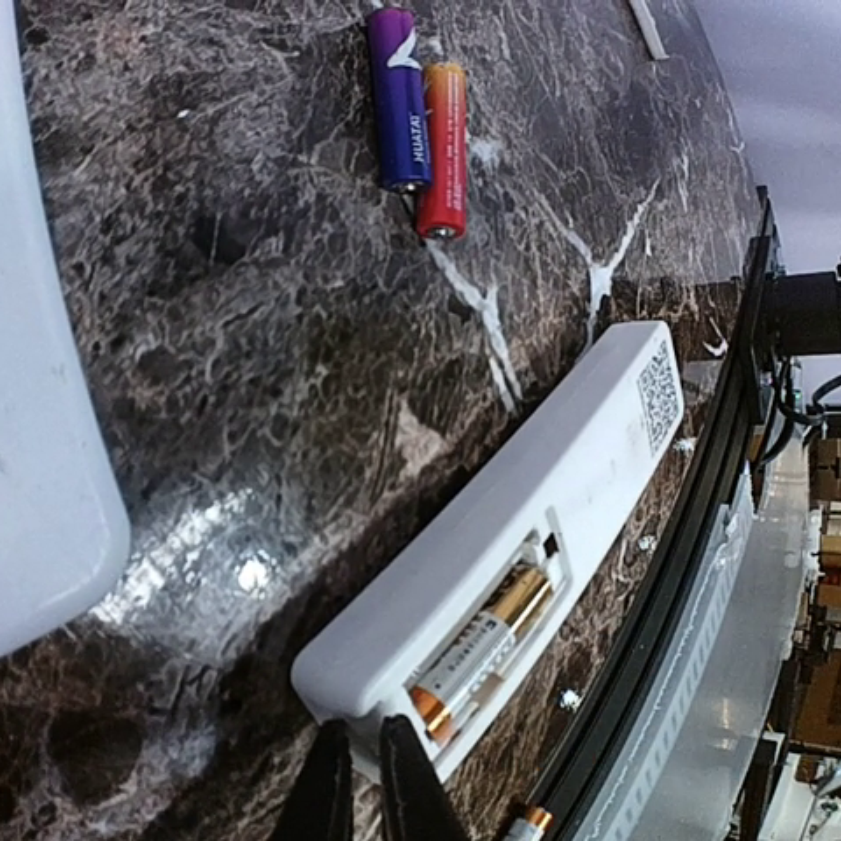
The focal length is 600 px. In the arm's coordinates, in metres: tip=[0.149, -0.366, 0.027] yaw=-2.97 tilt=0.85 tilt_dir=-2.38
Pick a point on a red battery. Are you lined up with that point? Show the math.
Red battery: at (440, 219)
Going straight down, the gripper lands at: (308, 712)
Offset right in the picture ≈ 0.028 m
Offset up in the picture ≈ 0.096 m
Picture right, in the arm's axes = (cos(yaw), sin(yaw)) = (cos(-2.97), sin(-2.97)) = (-0.985, -0.171)
Picture up, in the arm's axes = (-sin(yaw), cos(yaw)) = (0.171, -0.985)
Move = offset right × picture right + offset up × picture up = 0.028 × (-0.985, -0.171) + 0.096 × (0.171, -0.985) = (-0.011, -0.099) m
New position = tip + move = (0.149, -0.366) + (-0.011, -0.099) = (0.138, -0.465) m
Distance to move = √((-0.011)² + (-0.099)²) = 0.100 m
Lined up (within 0.02 m)? 0.100 ≥ 0.02, so no
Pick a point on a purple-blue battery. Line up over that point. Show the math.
Purple-blue battery: at (396, 70)
Going straight down, the gripper lands at: (308, 712)
Offset right in the picture ≈ 0.016 m
Offset up in the picture ≈ 0.127 m
Picture right, in the arm's axes = (cos(yaw), sin(yaw)) = (cos(-2.97), sin(-2.97)) = (-0.985, -0.171)
Picture up, in the arm's axes = (-sin(yaw), cos(yaw)) = (0.171, -0.985)
Move = offset right × picture right + offset up × picture up = 0.016 × (-0.985, -0.171) + 0.127 × (0.171, -0.985) = (0.006, -0.128) m
New position = tip + move = (0.149, -0.366) + (0.006, -0.128) = (0.155, -0.494) m
Distance to move = √(0.006² + (-0.128)²) = 0.128 m
Lined up before moving (within 0.02 m)? 0.128 ≥ 0.02, so no
